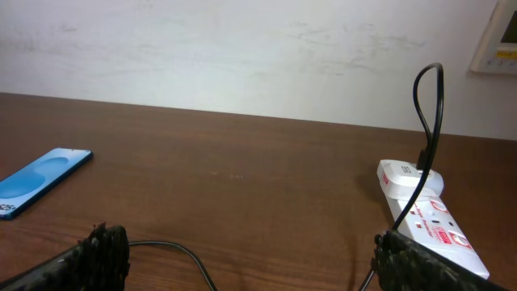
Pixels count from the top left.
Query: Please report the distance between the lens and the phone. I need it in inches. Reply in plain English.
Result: About 14.7 in from the camera.
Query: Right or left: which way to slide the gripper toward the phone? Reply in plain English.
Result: I'm going with left.
